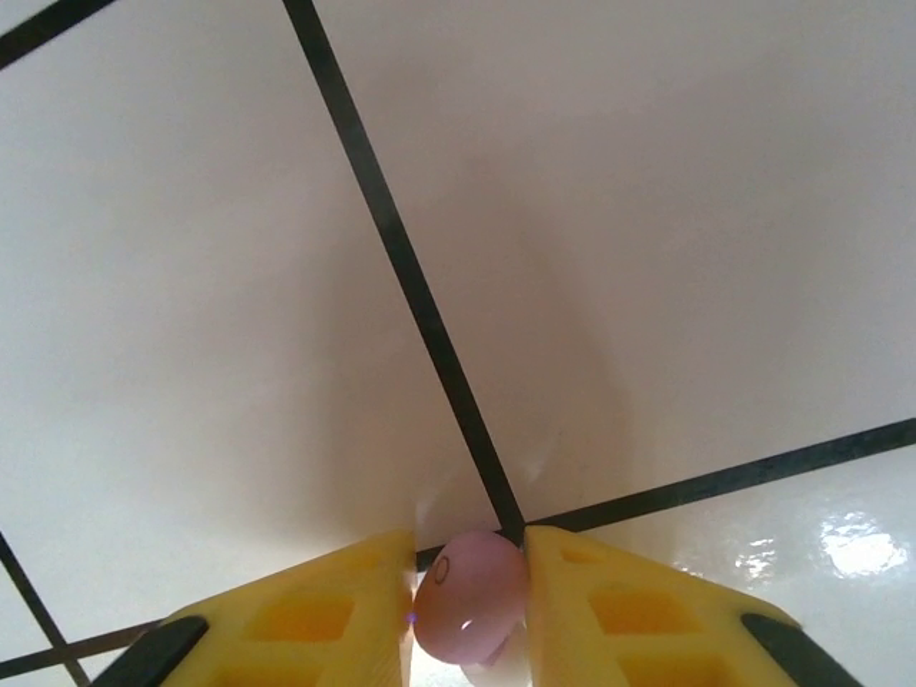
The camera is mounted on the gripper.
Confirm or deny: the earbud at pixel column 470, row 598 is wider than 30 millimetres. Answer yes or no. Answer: no
